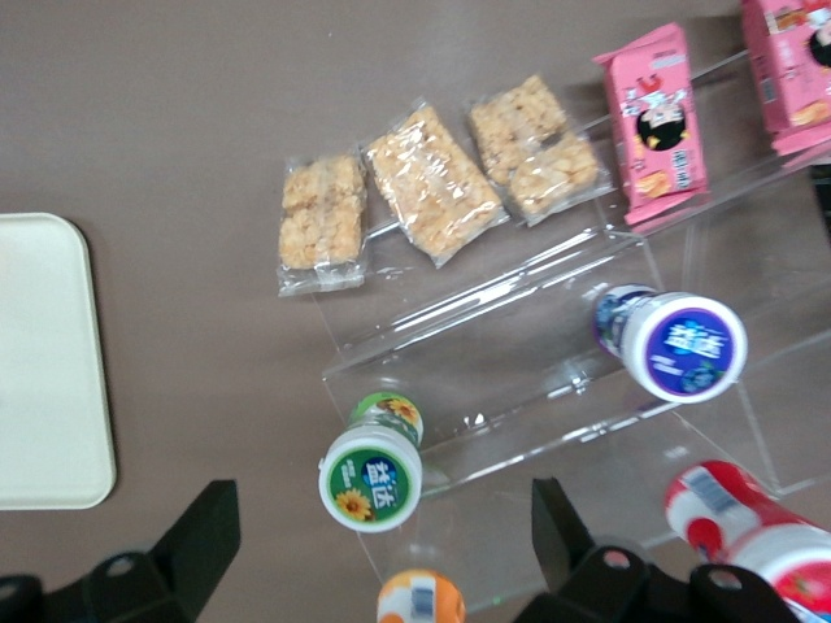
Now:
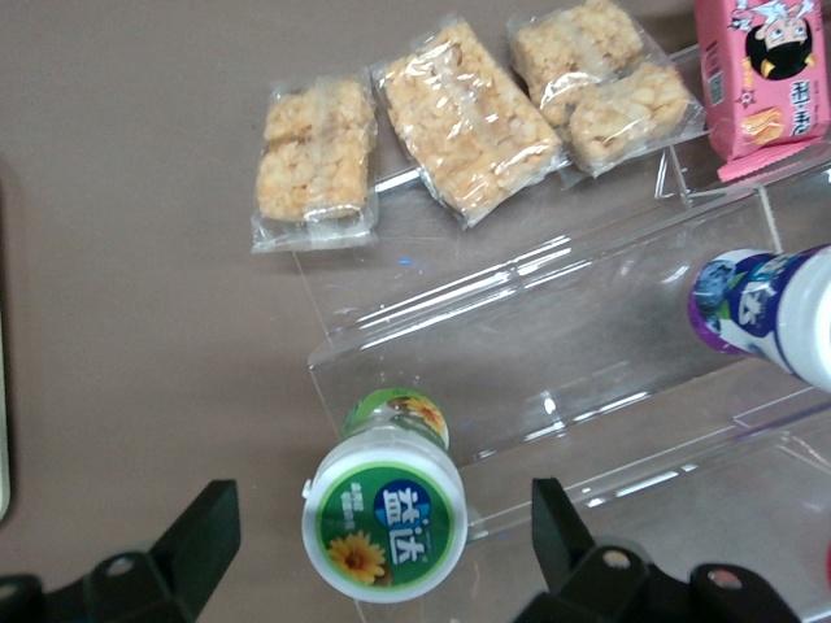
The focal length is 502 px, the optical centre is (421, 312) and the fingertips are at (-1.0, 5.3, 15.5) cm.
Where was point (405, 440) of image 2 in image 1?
[380, 432]
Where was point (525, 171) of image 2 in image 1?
[476, 225]
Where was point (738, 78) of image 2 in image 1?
[631, 150]
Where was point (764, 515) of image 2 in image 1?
[640, 466]
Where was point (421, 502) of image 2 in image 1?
[390, 470]
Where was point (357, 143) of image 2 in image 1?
[351, 209]
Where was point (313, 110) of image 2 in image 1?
[317, 183]
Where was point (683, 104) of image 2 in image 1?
[593, 170]
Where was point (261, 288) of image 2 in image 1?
[287, 315]
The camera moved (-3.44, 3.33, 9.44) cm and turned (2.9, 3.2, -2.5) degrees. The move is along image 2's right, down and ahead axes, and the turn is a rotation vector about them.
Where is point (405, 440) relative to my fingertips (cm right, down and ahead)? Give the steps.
In image 1: (380, 432)
Lens distortion: small
Without the rotation = (380, 432) rotated by (-2.9, -3.2, 2.5) degrees = (345, 458)
Parallax in x = 345 − 405 = -60 px
Pixels from centre = 345 − 421 = -76 px
Depth = (focal length × move right − pixels from centre × move ahead) / parallax = (502 × (-3.44) − (-76) × 9.44) / (-60) = (-1726.88 − (-717.44)) / (-60) = -1009.44 / (-60) = 16.8 cm
Right of the camera = (x − centre x) × depth / focal length = (405 − 421) × 16.8 / 502 = -0.5 cm
Down from the camera = (y − centre y) × depth / focal length = (440 − 312) × 16.8 / 502 = 4.3 cm
From the fingertips = (right, down, depth) − fingertips = (-0.5, 4.3, 16.8) − (-1.0, 5.3, 15.5) = (0.5, -1.0, 1.3) cm
Between the fingers? maybe
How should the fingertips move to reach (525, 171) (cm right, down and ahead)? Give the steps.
In image 1: (476, 225)
Lens distortion: small
Without the rotation = (476, 225) rotated by (-2.9, -3.2, 2.5) degrees = (451, 253)
Parallax in y = 253 − 171 = 82 px
Pixels from centre = 253 − 312 = -59 px
Depth = (focal length × move down − pixels from centre × move ahead) / parallax = (502 × 3.33 − (-59) × 9.44) / 82 = (1671.66 − (-556.96)) / 82 = 2228.62 / 82 = 27.2 cm
Right of the camera = (x − centre x) × depth / focal length = (525 − 421) × 27.2 / 502 = 5.6 cm
Down from the camera = (y − centre y) × depth / focal length = (171 − 312) × 27.2 / 502 = -7.6 cm
From the fingertips = (right, down, depth) − fingertips = (5.6, -7.6, 27.2) − (-1.0, 5.3, 15.5) = (6.6, -12.9, 11.7) cm
Between the fingers? no
